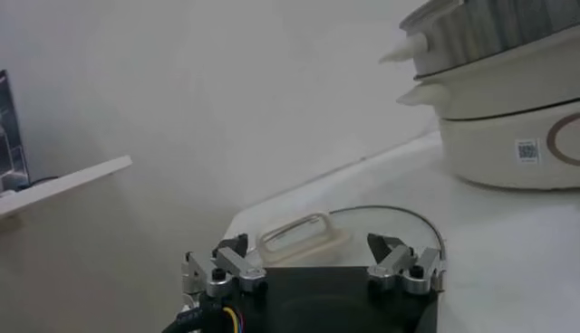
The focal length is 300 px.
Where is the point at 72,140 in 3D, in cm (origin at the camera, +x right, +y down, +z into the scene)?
(-52.3, -6.8, 70.1)

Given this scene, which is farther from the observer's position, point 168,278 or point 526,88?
point 168,278

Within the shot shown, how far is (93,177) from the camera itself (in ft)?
1.363

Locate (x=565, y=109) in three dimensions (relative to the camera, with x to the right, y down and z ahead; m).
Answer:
(0.235, -0.051, 0.254)

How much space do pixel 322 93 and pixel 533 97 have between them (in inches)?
17.45

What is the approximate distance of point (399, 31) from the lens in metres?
0.641

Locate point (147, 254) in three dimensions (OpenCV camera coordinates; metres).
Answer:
(-0.374, 0.219, 0.760)

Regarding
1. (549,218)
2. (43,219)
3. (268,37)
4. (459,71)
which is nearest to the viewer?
(549,218)

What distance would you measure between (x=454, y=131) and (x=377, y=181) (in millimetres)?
190

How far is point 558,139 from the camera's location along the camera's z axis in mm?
263

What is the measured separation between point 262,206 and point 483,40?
20.13 inches

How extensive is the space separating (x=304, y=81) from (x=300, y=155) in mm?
166

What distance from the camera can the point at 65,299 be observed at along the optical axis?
794 mm

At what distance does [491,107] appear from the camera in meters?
0.294

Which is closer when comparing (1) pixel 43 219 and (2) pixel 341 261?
(2) pixel 341 261

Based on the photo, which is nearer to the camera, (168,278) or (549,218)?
(549,218)

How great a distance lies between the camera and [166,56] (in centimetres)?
65.6

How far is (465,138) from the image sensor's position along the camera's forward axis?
1.106 feet

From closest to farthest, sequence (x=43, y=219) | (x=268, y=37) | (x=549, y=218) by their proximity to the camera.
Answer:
(x=549, y=218), (x=268, y=37), (x=43, y=219)

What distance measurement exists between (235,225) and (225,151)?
0.592 ft

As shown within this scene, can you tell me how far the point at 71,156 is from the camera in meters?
0.709

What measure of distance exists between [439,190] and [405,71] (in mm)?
363

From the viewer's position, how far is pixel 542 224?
0.259 meters
